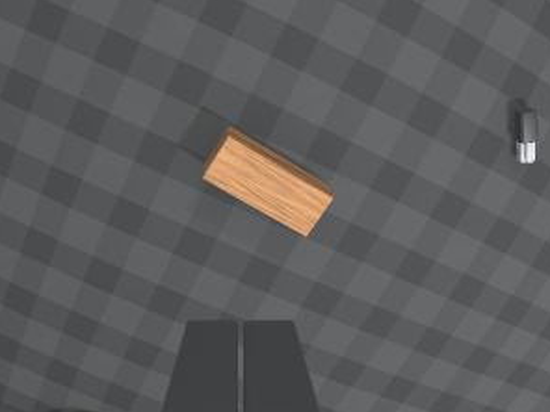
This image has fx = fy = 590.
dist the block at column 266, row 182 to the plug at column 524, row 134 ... 18.3 cm.
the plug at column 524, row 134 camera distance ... 38.3 cm.
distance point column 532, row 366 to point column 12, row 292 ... 43.6 cm.
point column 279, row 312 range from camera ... 43.5 cm.
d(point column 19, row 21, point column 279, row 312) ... 27.6 cm.
